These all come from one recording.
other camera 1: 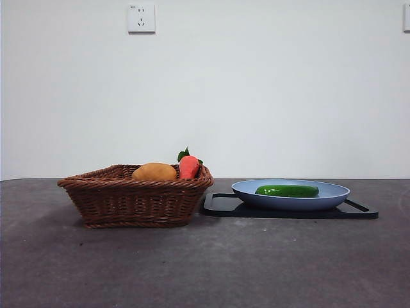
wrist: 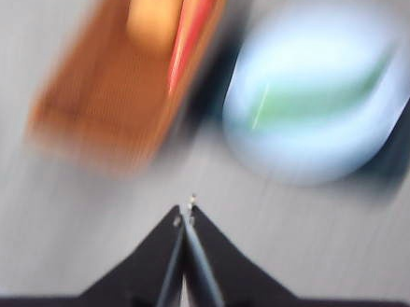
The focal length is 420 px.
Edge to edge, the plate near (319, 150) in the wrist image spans 22.1 cm.
